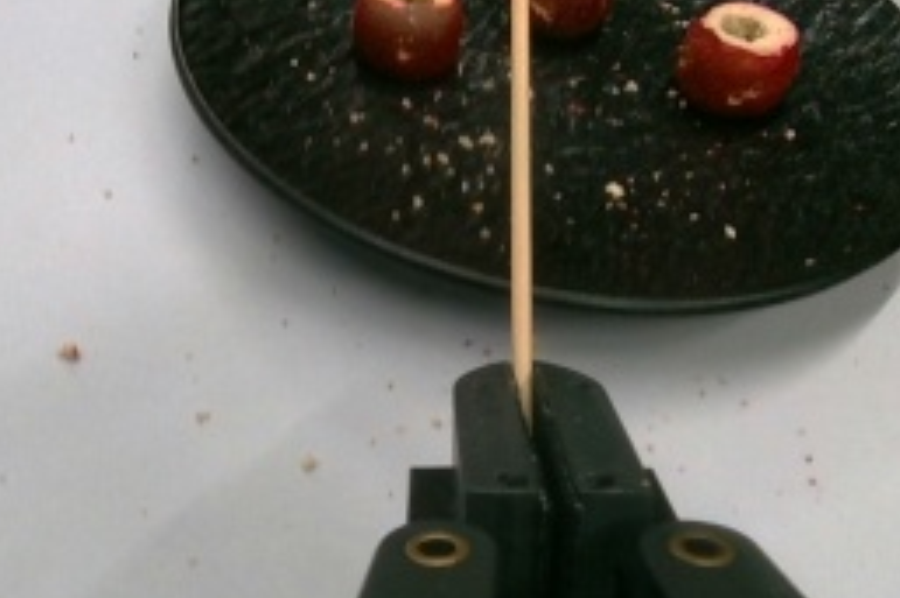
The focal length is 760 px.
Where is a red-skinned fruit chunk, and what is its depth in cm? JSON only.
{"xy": [407, 5], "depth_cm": 19.3}
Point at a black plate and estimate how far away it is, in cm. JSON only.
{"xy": [768, 204], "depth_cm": 18.5}
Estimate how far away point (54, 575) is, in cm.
13.2
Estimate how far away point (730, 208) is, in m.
0.183
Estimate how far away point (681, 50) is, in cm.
20.6
